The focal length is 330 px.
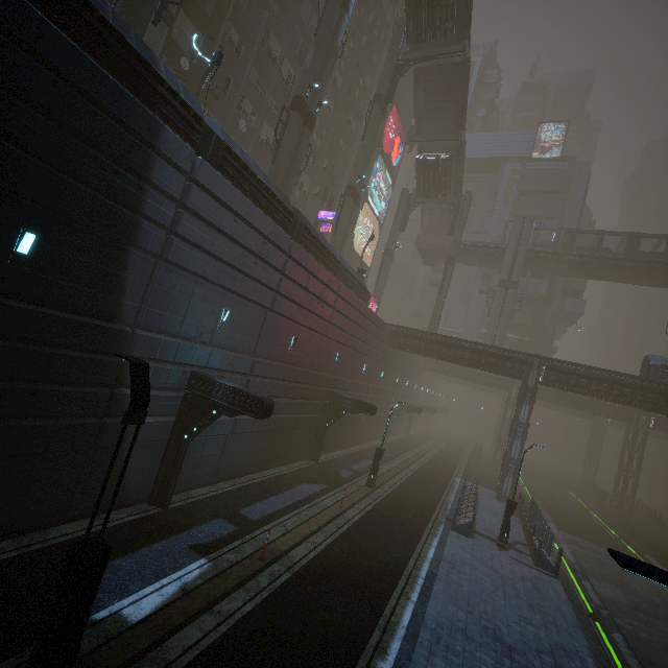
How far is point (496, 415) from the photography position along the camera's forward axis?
251ft

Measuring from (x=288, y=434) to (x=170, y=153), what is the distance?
15534mm

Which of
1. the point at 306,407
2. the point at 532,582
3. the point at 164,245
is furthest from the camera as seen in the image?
the point at 306,407

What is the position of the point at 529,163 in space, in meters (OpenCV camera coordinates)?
(32.50, -28.34, 55.47)

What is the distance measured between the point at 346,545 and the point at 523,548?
11.7 metres

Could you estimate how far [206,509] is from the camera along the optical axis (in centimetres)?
1271

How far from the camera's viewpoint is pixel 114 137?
28.3 feet

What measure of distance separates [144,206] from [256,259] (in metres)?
5.13

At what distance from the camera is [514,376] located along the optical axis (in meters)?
28.5

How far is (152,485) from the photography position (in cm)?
1199

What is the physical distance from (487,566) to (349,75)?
146ft

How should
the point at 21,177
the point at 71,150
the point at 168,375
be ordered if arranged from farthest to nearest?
the point at 168,375, the point at 71,150, the point at 21,177

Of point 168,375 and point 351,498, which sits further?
point 351,498

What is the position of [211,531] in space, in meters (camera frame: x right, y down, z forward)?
(-4.19, 6.76, 11.42)

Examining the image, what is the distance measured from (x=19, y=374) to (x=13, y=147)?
504cm

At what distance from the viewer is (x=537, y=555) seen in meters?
16.5

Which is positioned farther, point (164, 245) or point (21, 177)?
point (164, 245)

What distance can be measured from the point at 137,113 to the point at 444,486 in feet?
93.9

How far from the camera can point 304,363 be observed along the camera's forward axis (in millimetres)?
20062

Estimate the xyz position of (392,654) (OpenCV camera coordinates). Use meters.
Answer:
(1.50, 8.15, 8.48)

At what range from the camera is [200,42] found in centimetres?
2170

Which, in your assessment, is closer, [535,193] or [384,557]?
[384,557]

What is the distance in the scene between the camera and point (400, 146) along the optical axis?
51.1 metres
